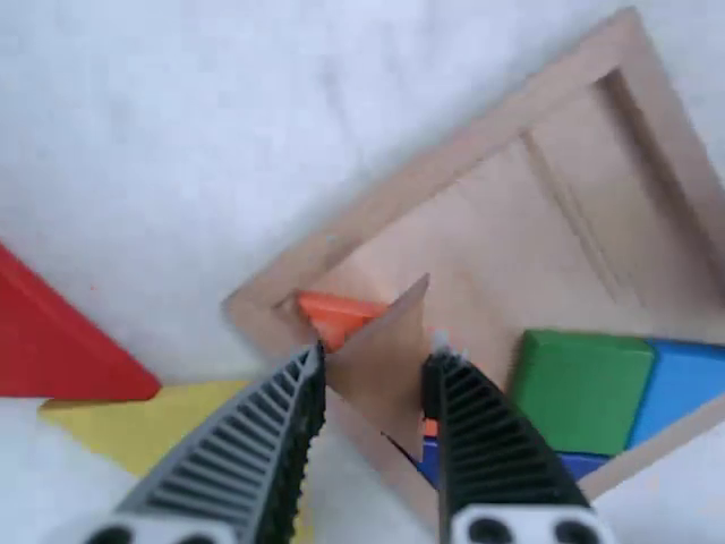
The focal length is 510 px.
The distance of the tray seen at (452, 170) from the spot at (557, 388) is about 7.0 centimetres.
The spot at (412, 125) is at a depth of 13.4 centimetres.
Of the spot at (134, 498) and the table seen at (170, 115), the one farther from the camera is the table seen at (170, 115).
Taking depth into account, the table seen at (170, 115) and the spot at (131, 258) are 4.1 centimetres apart.
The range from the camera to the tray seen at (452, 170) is 13.5 centimetres.
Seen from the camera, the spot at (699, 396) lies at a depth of 15.2 centimetres.
